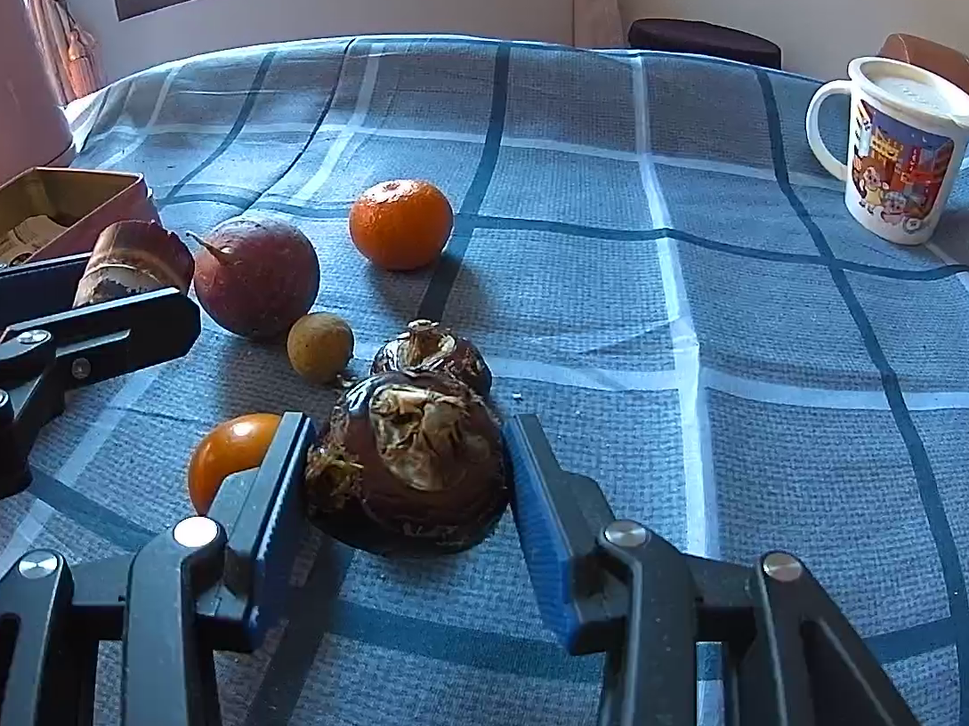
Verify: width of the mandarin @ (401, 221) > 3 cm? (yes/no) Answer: Yes
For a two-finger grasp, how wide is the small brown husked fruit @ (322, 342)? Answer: Approximately 2.4 cm
